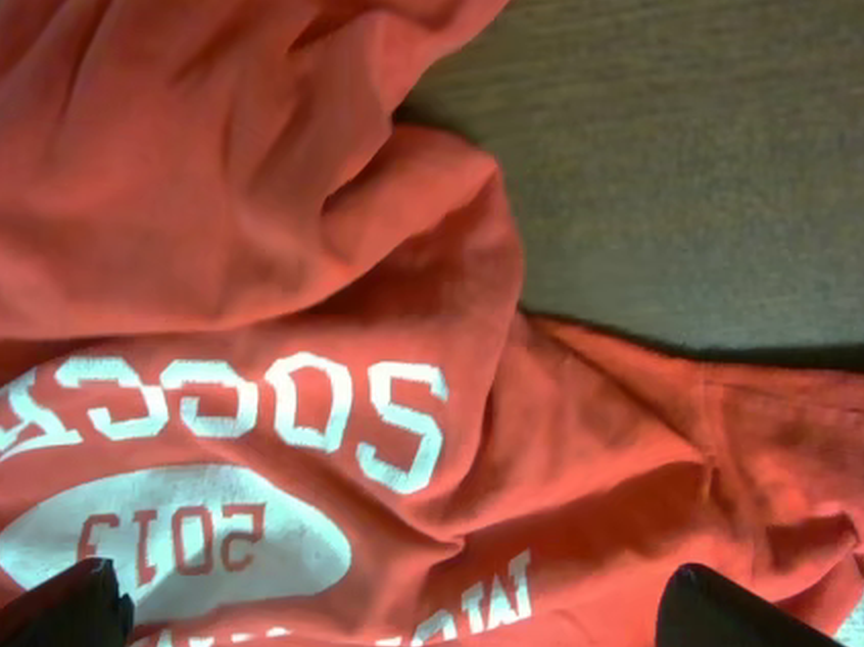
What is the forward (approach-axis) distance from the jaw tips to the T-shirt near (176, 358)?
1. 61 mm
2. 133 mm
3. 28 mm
2
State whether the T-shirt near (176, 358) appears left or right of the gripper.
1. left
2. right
1
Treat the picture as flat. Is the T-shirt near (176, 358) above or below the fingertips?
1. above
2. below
1
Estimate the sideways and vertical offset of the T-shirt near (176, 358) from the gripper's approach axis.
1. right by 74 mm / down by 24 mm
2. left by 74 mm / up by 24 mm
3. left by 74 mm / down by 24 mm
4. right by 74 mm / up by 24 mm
3
